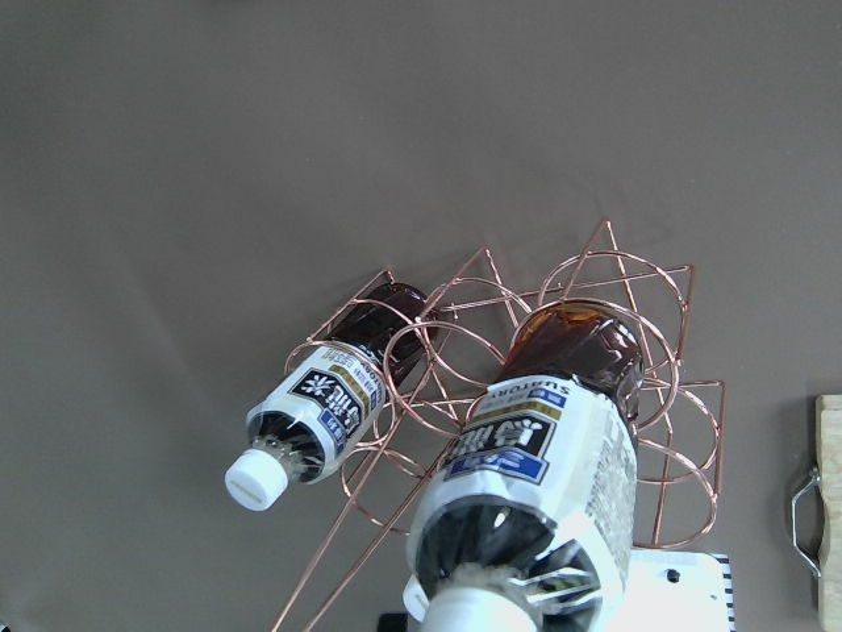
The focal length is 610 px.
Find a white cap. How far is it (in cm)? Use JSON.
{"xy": [255, 479], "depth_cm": 31.5}
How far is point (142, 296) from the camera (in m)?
0.576
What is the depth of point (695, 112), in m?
0.355
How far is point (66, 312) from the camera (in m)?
0.623
